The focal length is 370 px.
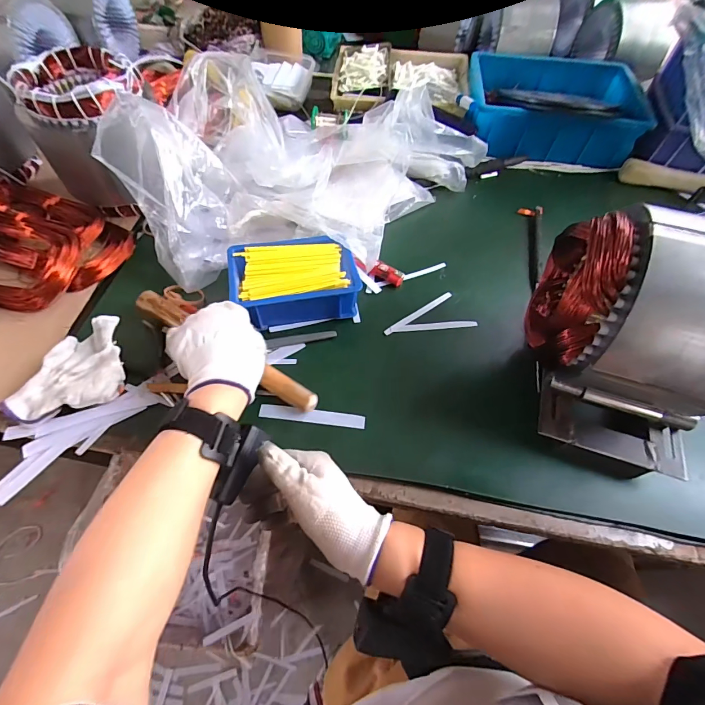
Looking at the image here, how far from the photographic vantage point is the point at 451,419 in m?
0.42

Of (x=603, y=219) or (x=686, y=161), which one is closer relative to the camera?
(x=603, y=219)

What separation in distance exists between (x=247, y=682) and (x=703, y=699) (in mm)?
1001

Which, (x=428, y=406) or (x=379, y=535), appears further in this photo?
(x=428, y=406)

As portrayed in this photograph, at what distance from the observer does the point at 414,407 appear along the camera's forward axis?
41.6 cm

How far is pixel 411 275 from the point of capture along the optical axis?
50.4 cm

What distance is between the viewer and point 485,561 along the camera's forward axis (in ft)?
0.85

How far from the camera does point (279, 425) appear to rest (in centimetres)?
38.4

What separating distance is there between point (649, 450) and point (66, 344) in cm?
60.9

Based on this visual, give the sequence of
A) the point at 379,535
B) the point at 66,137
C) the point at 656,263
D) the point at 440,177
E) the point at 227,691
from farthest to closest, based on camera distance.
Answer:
the point at 227,691, the point at 440,177, the point at 66,137, the point at 656,263, the point at 379,535

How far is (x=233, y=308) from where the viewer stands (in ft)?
1.17

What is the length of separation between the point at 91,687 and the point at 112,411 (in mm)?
250

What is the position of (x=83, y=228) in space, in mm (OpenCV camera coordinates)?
(-360, -165, 494)

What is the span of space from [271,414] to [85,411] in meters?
0.19

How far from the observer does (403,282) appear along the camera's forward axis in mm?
499

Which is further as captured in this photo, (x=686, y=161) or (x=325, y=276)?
(x=686, y=161)

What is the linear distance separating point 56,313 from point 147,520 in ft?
1.17

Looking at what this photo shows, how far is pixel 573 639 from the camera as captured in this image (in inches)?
8.85

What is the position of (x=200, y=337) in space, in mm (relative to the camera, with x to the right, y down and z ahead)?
(-138, -14, 337)

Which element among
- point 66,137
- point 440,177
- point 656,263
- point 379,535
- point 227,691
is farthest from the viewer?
point 227,691

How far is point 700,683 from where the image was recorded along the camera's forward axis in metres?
0.19

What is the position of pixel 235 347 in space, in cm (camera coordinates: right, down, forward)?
(-10.7, -0.5, 33.8)

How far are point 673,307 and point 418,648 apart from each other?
36.8 cm
